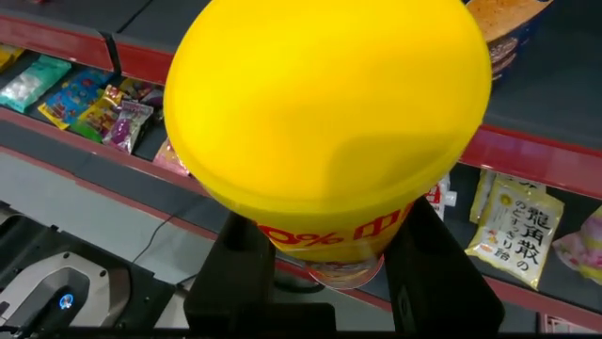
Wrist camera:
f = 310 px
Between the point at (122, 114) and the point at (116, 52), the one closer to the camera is the point at (116, 52).
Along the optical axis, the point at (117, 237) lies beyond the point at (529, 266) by 634 mm.
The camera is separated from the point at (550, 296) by 564 mm.
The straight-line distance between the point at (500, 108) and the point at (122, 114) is 885 mm.
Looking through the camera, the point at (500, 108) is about 257 mm away.
